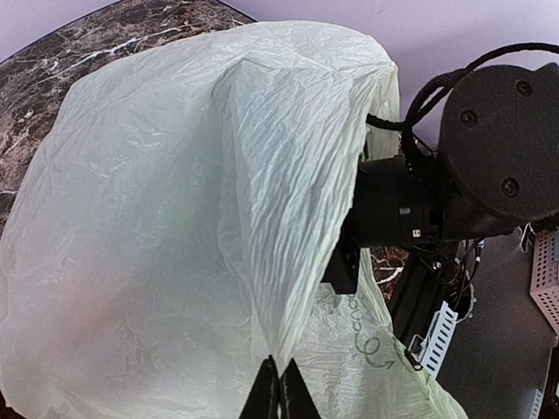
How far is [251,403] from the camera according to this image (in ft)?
0.210

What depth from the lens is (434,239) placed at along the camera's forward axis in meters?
0.156

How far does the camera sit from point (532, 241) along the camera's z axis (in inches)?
20.50

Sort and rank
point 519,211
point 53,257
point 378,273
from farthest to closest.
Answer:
point 378,273
point 53,257
point 519,211

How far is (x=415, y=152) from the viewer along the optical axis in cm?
14.7

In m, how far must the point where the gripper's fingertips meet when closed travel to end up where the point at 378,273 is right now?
0.301

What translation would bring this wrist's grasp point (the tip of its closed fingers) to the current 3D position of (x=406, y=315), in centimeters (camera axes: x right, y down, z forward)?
(17.2, 8.2, 25.4)

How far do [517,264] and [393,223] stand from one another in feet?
1.814

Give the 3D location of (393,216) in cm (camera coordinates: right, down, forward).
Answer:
(6.7, 0.3, 15.7)

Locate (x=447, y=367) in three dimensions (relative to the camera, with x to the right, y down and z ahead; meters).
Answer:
(0.247, 0.219, 0.331)

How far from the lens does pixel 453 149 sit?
0.286 ft

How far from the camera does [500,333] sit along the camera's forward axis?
0.385m

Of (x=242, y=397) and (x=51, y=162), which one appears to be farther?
(x=51, y=162)

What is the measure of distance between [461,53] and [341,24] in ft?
0.784

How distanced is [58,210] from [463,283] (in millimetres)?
553

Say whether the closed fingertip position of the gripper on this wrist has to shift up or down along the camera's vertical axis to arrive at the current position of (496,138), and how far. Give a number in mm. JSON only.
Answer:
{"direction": "up", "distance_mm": 79}

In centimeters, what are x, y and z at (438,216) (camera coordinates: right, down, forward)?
(9.0, 0.3, 14.6)

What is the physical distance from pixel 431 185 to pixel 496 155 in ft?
0.223

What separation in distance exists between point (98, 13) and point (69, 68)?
17.7cm

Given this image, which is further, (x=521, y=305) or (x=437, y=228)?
(x=521, y=305)

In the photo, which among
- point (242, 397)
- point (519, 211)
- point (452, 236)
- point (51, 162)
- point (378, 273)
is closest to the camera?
point (519, 211)

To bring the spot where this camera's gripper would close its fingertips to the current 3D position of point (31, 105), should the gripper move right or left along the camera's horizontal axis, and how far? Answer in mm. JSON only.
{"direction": "left", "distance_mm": 343}

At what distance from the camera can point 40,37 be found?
1.212 ft

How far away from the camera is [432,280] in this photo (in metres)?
0.384

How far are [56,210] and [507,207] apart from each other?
348mm

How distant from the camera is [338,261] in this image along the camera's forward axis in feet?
0.543
